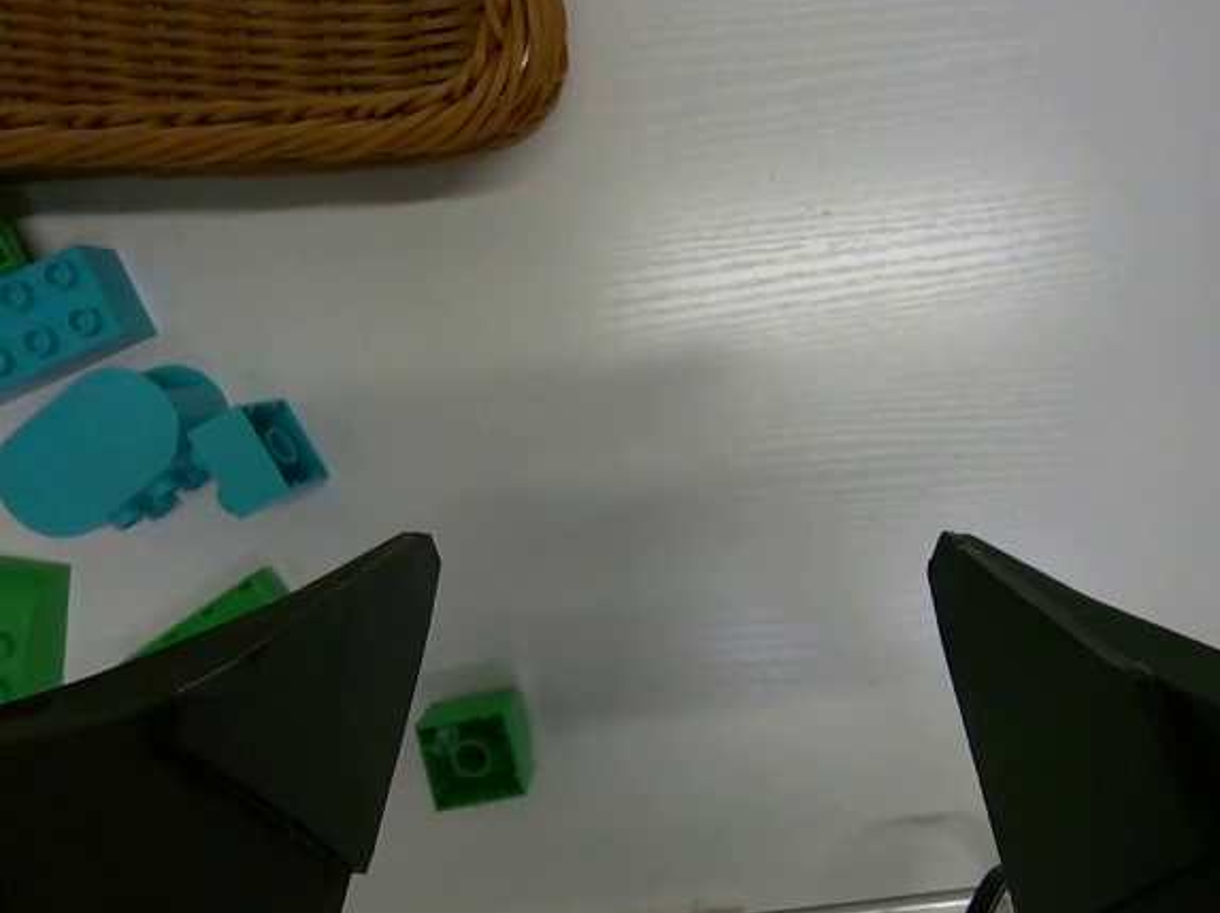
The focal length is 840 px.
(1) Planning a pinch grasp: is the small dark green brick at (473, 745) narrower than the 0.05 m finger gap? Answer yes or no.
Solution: yes
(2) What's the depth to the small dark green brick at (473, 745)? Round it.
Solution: ~0.28 m
